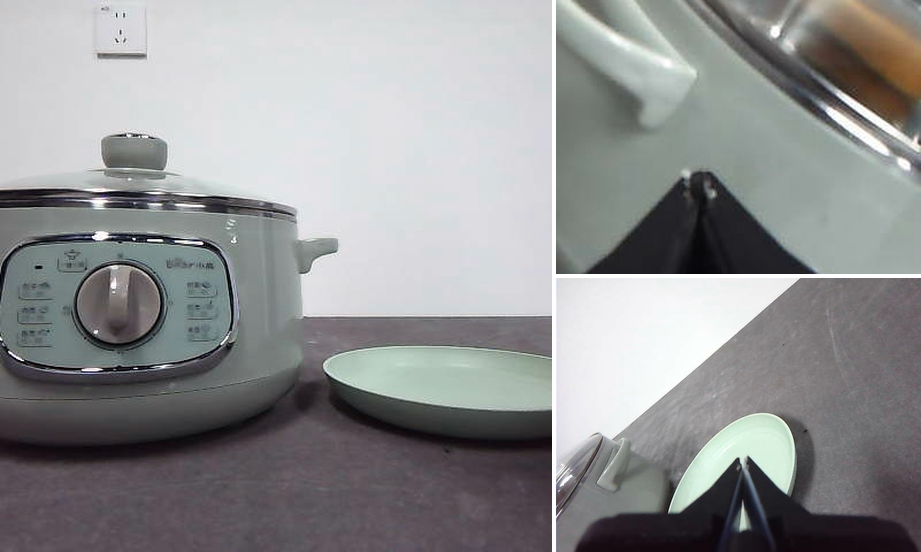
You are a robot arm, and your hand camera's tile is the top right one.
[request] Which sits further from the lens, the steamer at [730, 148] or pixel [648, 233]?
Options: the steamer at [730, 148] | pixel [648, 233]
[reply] the steamer at [730, 148]
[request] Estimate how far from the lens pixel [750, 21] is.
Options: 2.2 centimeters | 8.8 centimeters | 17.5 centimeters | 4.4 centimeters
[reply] 17.5 centimeters
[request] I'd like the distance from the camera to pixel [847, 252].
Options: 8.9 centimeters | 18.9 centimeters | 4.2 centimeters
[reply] 18.9 centimeters
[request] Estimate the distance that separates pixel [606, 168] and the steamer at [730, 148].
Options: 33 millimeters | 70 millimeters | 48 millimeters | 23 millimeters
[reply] 48 millimeters
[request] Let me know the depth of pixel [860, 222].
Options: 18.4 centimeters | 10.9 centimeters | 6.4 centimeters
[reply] 18.4 centimeters
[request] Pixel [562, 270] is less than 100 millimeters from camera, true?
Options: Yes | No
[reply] No
